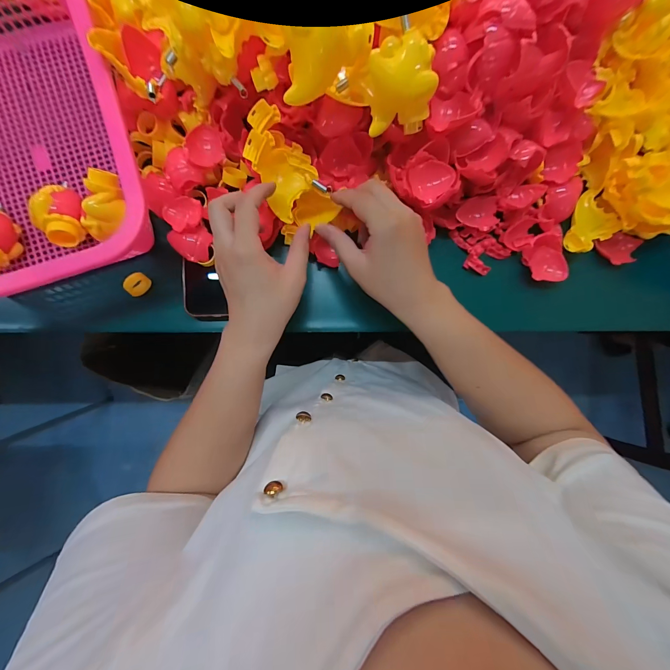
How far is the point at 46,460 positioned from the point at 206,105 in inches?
48.86

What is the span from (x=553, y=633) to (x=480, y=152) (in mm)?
360

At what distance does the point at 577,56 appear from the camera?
0.284 m

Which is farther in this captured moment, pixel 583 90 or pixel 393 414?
pixel 583 90

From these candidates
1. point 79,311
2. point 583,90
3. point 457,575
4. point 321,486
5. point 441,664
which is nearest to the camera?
point 441,664

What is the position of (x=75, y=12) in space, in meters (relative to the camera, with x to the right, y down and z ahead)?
(-0.229, -0.284, 0.254)

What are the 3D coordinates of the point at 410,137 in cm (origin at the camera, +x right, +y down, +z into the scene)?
(7.5, -19.5, 28.5)

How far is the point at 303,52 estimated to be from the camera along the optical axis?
215 millimetres

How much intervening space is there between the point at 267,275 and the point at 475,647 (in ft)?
0.829

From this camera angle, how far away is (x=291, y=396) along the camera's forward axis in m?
0.363

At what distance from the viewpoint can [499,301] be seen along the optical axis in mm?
415

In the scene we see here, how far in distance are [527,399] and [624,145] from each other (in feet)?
0.943

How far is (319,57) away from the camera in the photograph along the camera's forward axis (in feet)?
0.707

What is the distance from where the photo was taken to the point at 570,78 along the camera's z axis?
288mm

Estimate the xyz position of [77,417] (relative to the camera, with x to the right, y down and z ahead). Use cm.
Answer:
(-87.4, 27.9, 98.0)

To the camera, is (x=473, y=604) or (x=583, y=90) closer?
(x=473, y=604)

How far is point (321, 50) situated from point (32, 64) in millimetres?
371

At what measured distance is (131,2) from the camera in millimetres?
269

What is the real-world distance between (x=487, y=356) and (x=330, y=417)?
0.165 m

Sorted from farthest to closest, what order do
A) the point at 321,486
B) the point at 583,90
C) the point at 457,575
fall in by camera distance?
the point at 583,90 > the point at 321,486 > the point at 457,575

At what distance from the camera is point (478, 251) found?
1.121ft

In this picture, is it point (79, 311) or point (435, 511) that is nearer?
point (435, 511)

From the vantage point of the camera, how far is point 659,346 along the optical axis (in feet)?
3.406
